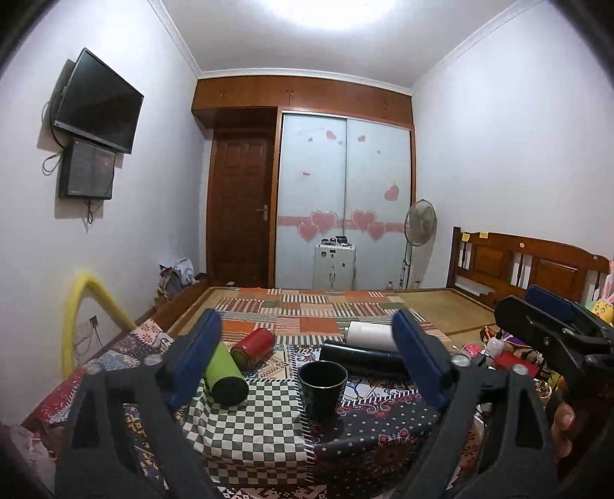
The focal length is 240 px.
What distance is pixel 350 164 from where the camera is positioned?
2.373 metres

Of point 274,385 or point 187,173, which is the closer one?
point 274,385

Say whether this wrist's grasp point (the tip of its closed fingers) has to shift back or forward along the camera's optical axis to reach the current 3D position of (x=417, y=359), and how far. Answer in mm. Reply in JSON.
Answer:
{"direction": "back", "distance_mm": 40}

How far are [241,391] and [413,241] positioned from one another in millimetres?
1991

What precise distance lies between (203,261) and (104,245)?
1.922 m

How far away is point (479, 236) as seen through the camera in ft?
4.612

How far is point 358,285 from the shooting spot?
2525 millimetres

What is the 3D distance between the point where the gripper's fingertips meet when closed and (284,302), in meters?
1.302

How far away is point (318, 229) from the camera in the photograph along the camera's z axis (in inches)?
96.17

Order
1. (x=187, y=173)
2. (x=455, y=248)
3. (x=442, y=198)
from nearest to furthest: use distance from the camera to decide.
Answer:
(x=455, y=248), (x=442, y=198), (x=187, y=173)

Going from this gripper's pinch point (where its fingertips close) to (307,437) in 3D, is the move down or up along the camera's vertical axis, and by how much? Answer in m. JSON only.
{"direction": "down", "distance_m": 0.244}

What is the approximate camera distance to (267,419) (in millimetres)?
299

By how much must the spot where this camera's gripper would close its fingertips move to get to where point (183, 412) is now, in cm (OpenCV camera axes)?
(-20.0, 23.2, 14.3)

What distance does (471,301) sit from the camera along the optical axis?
54.82 inches

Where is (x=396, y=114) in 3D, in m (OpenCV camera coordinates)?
(1.040, -1.554, 2.307)

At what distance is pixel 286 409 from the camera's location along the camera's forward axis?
1.078 ft

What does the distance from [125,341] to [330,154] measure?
2.364 meters

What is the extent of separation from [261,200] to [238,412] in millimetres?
2801

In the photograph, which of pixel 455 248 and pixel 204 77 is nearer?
pixel 455 248

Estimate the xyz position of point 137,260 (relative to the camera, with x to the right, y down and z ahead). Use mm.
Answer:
(-1304, 97, 1475)

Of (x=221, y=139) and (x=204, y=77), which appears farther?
(x=221, y=139)

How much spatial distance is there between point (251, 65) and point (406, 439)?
300.1cm

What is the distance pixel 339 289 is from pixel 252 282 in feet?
4.495

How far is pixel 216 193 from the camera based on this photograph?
113.52 inches

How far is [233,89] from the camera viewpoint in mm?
2118

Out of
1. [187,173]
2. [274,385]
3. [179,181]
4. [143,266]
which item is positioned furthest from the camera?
[187,173]

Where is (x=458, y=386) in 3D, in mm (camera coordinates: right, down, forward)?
(56, 51, 62)
